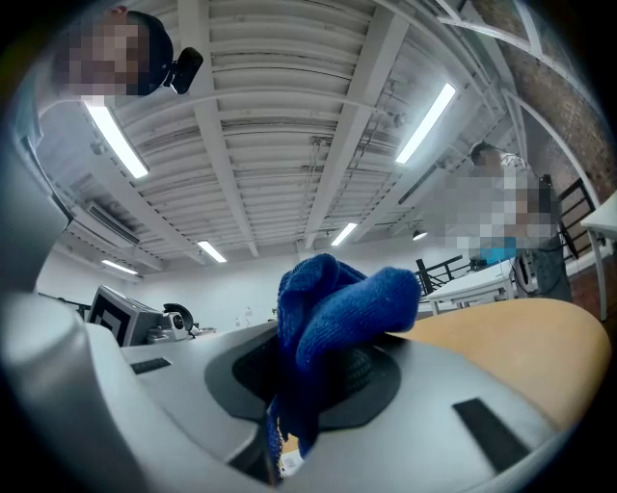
Query: What's the depth of the point at <426, 256> in this frame, in feet? A rough figure will do.
Result: 13 feet
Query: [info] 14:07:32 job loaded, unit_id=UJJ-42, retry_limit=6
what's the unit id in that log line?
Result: UJJ-42
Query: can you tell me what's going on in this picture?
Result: a fisheye view from a gripper shows a soft item held up close in a bright room with a white beamed ceiling, with two people nearby whose faces are blurred out.
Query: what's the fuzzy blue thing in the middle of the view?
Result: it looks like a bunched-up blue cloth or towel.
Query: Please tell me the depth of the point at <200, 244> as seen from the camera. Measure in feet. A rough figure will do.
Result: 8 feet
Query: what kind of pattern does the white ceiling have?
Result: ridged parallel lines
Query: How far does the point at <378, 164> lie from the point of view of this shot, in feet? A rough figure will do.
Result: 7 feet
